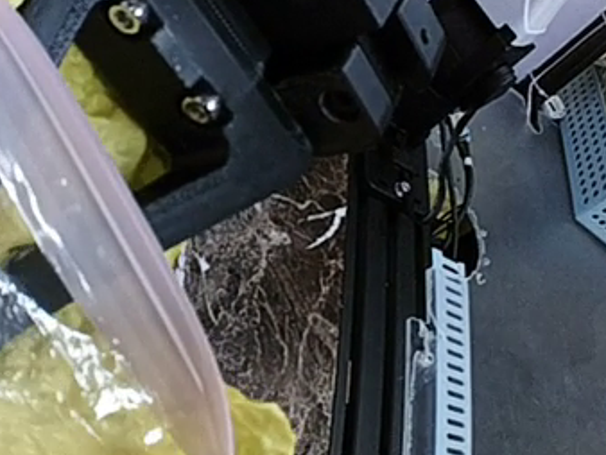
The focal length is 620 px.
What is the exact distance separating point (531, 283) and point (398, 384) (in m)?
0.227

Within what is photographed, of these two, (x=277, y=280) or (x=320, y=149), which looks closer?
(x=320, y=149)

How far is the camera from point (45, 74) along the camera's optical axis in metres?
0.079

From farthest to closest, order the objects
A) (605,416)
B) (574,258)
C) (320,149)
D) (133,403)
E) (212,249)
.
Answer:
(574,258)
(605,416)
(212,249)
(320,149)
(133,403)

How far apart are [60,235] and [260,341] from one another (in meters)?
0.280

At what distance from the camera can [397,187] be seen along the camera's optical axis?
19.20 inches

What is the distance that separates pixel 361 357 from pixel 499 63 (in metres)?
0.229

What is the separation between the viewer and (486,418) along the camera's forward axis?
1.454 ft

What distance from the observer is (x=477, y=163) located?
0.604 meters

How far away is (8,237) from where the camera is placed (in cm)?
8.4

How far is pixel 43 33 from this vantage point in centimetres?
8.6

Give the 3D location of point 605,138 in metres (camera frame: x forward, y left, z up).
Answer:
(0.684, -0.370, 0.098)

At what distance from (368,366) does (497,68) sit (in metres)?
0.230

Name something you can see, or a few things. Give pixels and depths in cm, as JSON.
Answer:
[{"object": "pink zipper", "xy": [43, 196], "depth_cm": 8.2}]

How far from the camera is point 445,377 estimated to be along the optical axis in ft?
1.430

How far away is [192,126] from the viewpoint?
109mm

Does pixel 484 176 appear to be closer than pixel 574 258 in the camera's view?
Yes

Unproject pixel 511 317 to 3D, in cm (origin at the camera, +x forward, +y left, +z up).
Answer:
(51.8, -18.4, -8.1)
